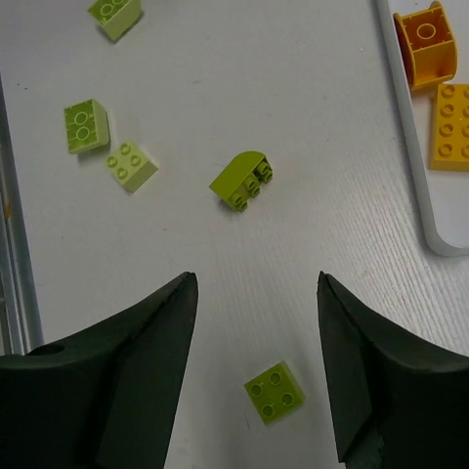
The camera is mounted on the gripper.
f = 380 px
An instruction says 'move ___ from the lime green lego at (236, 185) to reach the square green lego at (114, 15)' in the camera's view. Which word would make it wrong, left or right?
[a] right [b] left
[a] right
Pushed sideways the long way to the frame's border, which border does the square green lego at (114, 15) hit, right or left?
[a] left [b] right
[b] right
